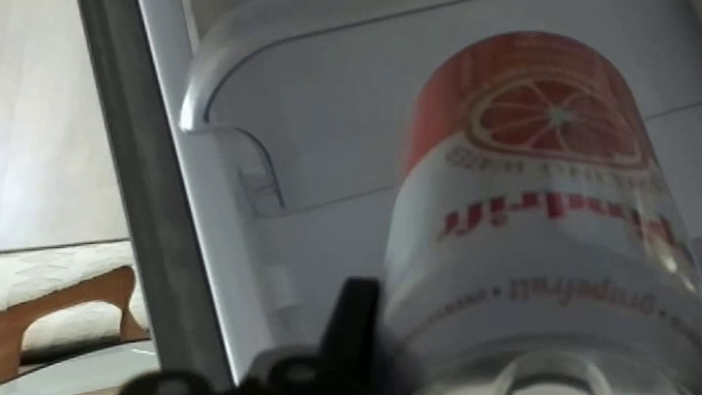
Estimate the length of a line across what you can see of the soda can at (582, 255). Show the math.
Real size ~ 5.9 cm
Edge pixels: (386, 257), (692, 254)
Size in the image = sqrt((692 - 386)**2 + (257 - 254)**2) = 306 px
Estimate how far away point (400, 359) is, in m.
0.14
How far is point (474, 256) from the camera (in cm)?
13.9
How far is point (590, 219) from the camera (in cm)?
14.0
